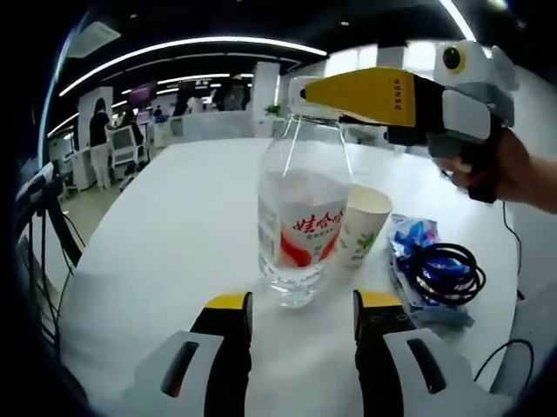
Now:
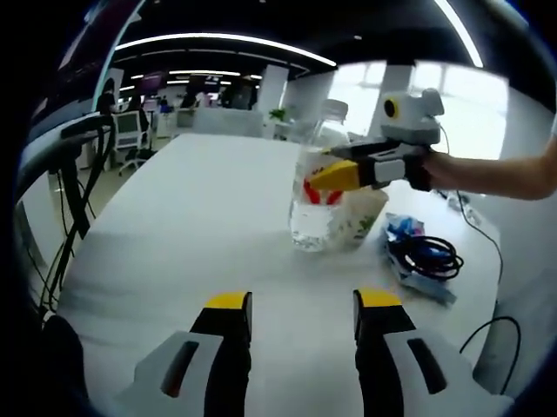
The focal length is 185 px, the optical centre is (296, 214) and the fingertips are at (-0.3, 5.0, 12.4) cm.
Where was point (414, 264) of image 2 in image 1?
[427, 285]
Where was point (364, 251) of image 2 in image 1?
[365, 273]
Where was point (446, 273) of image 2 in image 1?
[464, 294]
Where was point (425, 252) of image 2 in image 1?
[439, 267]
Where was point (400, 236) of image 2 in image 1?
[410, 248]
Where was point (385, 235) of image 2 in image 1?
[391, 248]
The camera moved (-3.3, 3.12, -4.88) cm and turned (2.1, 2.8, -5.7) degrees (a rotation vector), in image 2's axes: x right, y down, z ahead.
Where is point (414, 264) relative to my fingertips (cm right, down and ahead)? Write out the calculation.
Same point in image 1: (427, 285)
Lens distortion: too large to triangulate
Estimated depth ≈ 21.2 cm
Right of the camera ≈ 16.3 cm
Down from the camera ≈ 6.9 cm
From the fingertips = (right, down, depth) − fingertips = (16.3, 6.9, 21.2) − (-0.3, 5.0, 12.4) = (16.6, 1.9, 8.8) cm
Between the fingers? no
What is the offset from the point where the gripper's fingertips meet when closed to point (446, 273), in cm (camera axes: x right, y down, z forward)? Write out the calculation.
Same point in image 1: (464, 294)
Lens distortion: too large to triangulate
Estimated depth ≈ 18.6 cm
Right of the camera ≈ 21.1 cm
Down from the camera ≈ 8.2 cm
From the fingertips = (right, down, depth) − fingertips = (21.1, 8.2, 18.6) − (-0.3, 5.0, 12.4) = (21.4, 3.2, 6.2) cm
Between the fingers? no
